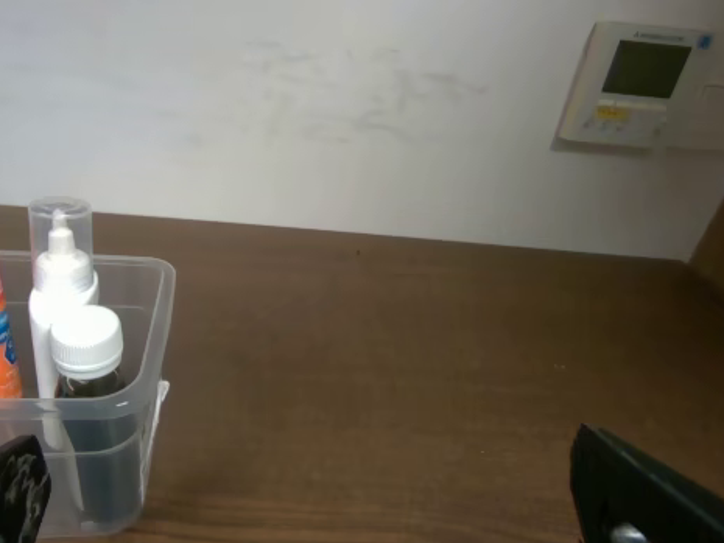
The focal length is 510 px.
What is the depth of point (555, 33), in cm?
51.9
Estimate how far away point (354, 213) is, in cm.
62.0
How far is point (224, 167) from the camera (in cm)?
59.1
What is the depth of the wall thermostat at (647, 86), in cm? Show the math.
Real size ≈ 13.8 cm
Opposite edges: (575, 79), (697, 91)
Size in the image = sqrt((697 - 575)^2 + (91 - 79)^2) = 123 px
Depth = focal length * real size / size in the image = 510 * 13.8 / 123 = 57.2 cm
